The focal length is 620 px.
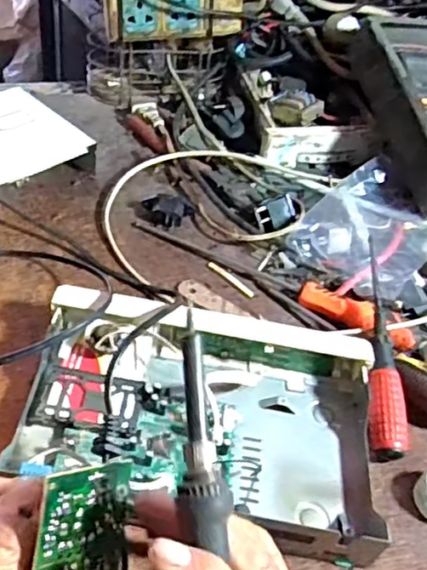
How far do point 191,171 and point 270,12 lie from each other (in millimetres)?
246

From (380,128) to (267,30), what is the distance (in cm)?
18.8

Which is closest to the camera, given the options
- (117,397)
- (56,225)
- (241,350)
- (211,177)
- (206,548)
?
(206,548)

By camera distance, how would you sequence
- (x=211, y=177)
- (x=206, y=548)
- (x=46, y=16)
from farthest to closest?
(x=46, y=16), (x=211, y=177), (x=206, y=548)

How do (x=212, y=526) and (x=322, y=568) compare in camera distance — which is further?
(x=322, y=568)

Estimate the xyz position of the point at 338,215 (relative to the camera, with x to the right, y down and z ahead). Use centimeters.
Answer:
(11.0, -6.2, 55.7)

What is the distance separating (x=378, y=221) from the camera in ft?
1.875

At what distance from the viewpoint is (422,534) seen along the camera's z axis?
1.260ft

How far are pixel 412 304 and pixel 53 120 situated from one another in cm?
36.0

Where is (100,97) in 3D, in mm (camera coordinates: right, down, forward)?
(-127, -211, 692)

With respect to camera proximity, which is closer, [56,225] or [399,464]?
[399,464]

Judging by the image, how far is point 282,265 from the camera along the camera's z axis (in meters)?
0.536

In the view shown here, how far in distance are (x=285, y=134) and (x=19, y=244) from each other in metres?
0.285

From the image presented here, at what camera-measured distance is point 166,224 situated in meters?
0.544

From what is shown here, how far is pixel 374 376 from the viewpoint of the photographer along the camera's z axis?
1.409 feet

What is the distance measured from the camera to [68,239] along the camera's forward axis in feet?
1.693

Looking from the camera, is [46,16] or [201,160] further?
[46,16]

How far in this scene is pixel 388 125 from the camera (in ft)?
1.981

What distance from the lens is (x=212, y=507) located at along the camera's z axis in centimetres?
23.9

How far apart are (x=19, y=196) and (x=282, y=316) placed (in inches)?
10.12

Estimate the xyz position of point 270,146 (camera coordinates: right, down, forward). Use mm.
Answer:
(57, -139, 626)

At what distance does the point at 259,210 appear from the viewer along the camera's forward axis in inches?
21.81

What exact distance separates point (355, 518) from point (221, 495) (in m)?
0.172
